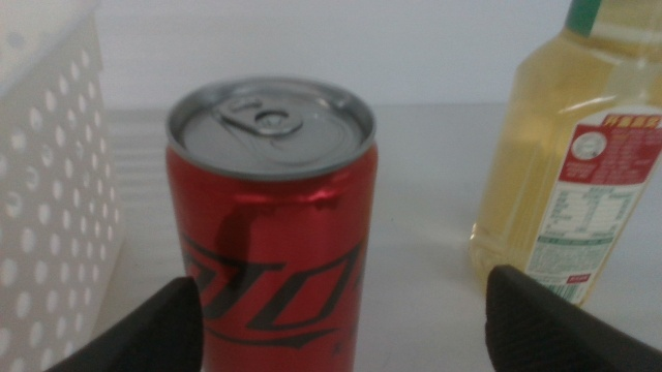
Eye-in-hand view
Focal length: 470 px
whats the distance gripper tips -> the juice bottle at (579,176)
The fingertips are 13 cm from the juice bottle at (579,176).

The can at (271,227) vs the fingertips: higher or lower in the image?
The can at (271,227) is higher in the image.

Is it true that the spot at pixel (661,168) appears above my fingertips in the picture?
Yes.

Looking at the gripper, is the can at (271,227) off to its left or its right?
From what I can see, left.

